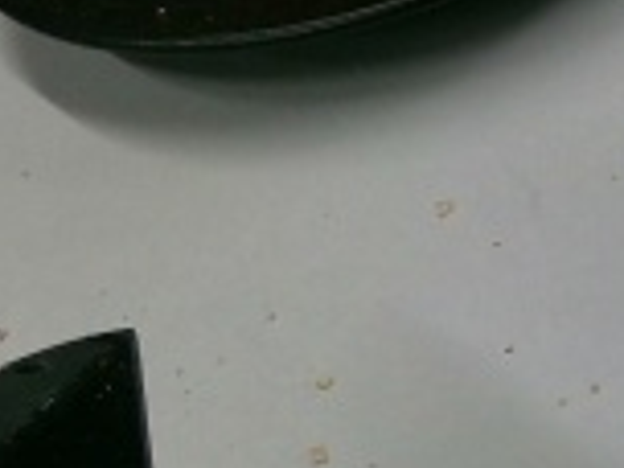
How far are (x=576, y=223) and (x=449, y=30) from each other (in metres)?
0.064

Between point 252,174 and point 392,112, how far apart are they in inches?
1.23

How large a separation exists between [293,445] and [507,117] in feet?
0.251

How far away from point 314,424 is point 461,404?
0.025 meters

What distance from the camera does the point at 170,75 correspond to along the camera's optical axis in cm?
22.1

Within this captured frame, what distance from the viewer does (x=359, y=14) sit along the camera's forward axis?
17.2 cm

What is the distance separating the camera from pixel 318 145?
0.619 feet

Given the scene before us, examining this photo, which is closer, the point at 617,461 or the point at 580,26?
the point at 617,461

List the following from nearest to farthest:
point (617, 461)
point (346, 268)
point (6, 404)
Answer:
1. point (6, 404)
2. point (617, 461)
3. point (346, 268)

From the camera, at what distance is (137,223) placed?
0.632ft

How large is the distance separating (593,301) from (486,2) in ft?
0.281

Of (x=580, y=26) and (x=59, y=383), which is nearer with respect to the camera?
(x=59, y=383)

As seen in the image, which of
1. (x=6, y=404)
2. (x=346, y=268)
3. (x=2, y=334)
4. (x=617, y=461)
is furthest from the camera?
(x=2, y=334)

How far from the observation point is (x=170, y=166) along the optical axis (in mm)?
200

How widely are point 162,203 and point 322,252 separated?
0.041 m

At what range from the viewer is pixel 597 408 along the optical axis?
0.426 ft

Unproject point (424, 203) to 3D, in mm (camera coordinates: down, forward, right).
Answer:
(-6, 168, 22)

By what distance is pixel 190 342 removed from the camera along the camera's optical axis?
168 mm

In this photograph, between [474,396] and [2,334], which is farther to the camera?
[2,334]

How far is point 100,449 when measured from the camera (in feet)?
0.284

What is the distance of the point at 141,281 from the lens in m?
0.182

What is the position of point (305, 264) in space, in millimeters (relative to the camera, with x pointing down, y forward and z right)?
(6, 170, 0)

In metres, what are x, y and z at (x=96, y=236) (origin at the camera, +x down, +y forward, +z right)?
(0.001, 0.195, -0.042)
